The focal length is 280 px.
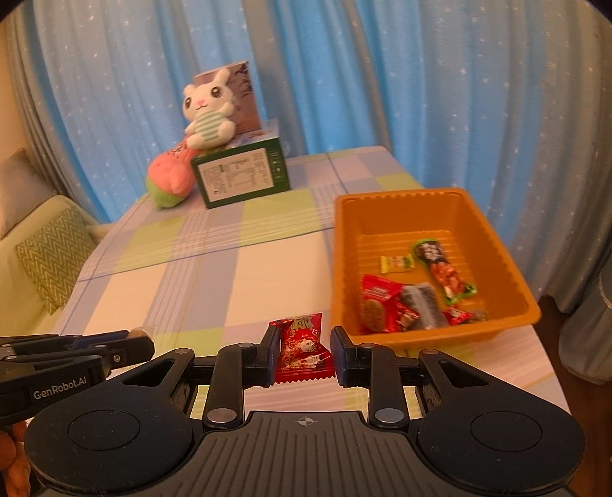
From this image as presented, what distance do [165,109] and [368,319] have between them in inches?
38.71

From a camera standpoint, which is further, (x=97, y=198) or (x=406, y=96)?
(x=97, y=198)

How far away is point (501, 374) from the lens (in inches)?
9.35

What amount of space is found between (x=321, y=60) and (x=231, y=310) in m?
0.769

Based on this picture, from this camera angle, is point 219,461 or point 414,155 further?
point 414,155

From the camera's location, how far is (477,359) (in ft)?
0.851

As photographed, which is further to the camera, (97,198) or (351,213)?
(97,198)

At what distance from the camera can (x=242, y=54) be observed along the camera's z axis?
70.9cm

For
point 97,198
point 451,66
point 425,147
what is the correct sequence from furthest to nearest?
point 97,198 > point 425,147 > point 451,66

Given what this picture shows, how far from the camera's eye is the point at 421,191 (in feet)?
1.364

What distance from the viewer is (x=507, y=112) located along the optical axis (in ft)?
2.082

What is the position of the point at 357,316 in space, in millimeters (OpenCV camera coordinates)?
(59, 58, 313)

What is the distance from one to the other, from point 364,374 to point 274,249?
394mm

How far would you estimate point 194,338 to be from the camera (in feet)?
1.178

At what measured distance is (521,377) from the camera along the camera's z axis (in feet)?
0.740

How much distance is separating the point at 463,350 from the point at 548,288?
4.116ft

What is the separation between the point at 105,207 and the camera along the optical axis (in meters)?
1.271

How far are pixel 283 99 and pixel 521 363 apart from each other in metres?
0.816

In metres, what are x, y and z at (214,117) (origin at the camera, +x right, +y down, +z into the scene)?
(-0.194, -0.319, 0.544)

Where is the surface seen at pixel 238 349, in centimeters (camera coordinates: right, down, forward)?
(-2.2, 2.8, 9.2)

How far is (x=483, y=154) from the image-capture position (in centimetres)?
75.1

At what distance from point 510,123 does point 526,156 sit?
0.444ft

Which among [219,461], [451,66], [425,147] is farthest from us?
[425,147]
